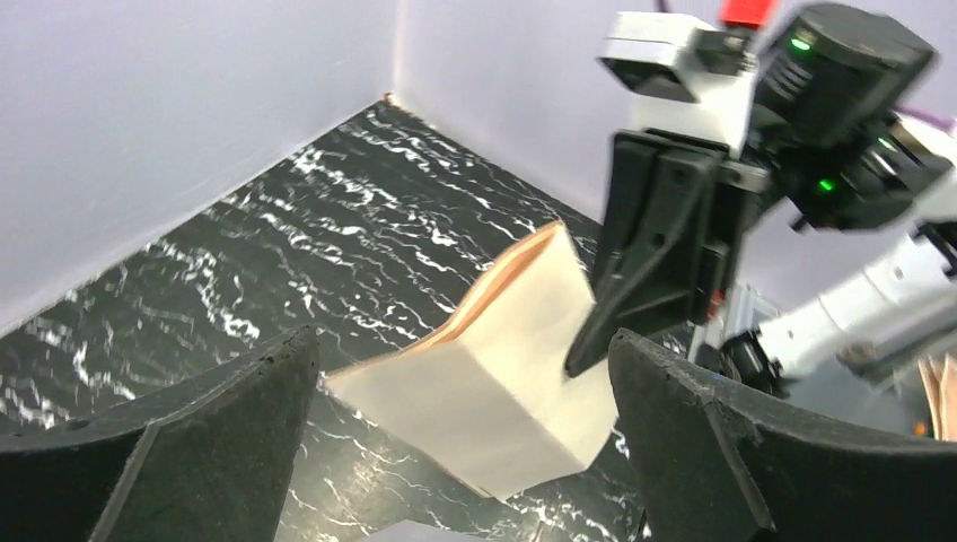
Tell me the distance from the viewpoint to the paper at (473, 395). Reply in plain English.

The z-distance from the camera to the paper at (473, 395) is 8.9 inches.

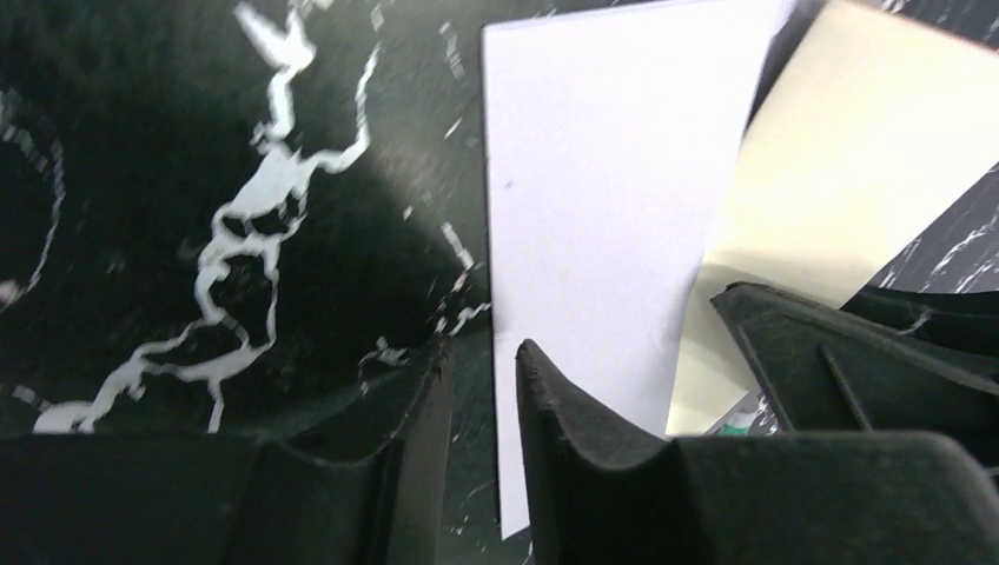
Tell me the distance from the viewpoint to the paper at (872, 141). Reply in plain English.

The z-distance from the camera to the paper at (872, 141) is 6.0 inches.

